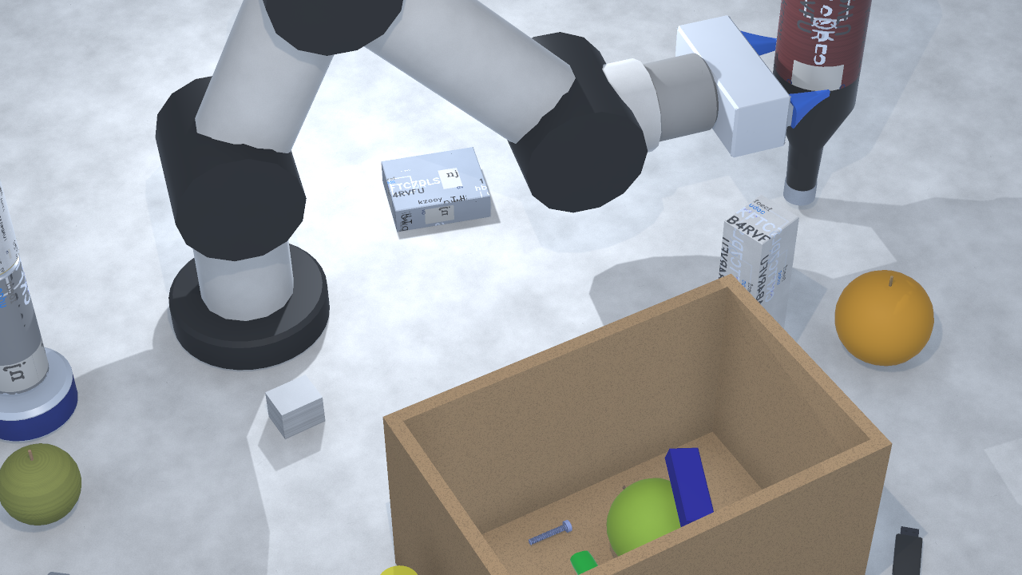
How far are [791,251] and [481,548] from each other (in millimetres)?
397

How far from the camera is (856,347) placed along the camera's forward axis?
5.005 feet

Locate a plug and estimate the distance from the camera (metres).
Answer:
(907,552), 1.403 metres

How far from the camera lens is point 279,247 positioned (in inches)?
60.00

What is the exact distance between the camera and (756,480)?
1.458m

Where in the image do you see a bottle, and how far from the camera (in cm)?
(818, 64), 154.8 cm

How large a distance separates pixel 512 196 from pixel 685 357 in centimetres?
36.4

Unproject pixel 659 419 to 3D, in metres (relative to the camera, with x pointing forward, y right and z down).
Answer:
(1.450, 0.119, 0.106)

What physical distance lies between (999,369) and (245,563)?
65.9 cm

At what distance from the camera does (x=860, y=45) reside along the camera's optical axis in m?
1.552

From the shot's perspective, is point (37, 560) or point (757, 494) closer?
point (757, 494)

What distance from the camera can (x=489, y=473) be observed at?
137.9 centimetres

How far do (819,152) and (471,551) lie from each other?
2.012 ft

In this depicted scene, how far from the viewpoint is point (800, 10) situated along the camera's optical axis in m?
1.522

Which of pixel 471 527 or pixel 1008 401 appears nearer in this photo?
pixel 471 527

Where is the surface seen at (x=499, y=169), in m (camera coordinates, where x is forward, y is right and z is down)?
(1.749, -0.011, -0.114)

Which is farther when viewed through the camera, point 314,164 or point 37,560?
point 314,164

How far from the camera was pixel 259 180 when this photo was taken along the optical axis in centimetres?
143.1

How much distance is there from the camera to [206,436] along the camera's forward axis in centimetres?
150.5
